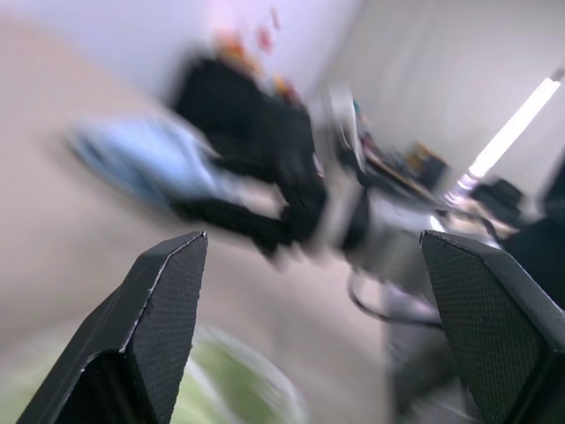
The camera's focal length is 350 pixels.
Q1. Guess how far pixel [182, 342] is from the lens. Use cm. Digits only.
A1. 8.3

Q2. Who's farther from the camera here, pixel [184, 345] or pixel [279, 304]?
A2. pixel [279, 304]

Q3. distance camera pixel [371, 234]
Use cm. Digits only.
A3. 25.2

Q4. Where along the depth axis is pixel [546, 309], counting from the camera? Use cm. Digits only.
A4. 6.1

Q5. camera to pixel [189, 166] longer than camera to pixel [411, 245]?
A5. Yes.

